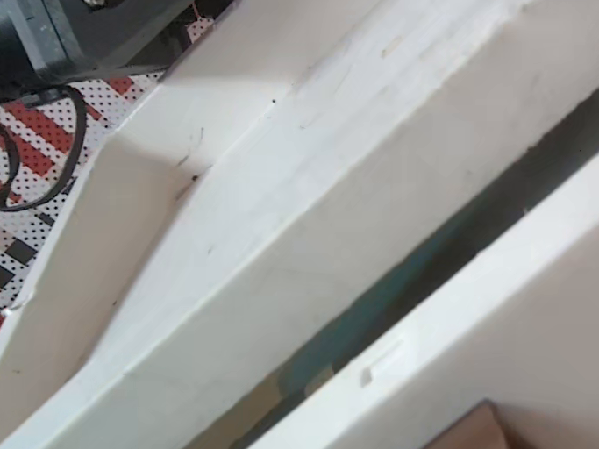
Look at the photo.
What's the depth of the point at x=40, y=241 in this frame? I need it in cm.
74.7 cm
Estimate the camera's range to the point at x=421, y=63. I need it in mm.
97 mm
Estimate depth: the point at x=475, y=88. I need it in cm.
8.9 cm
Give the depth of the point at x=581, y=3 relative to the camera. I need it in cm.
8.2 cm
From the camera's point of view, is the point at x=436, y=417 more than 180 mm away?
no
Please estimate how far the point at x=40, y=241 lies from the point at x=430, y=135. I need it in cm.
70.7 cm
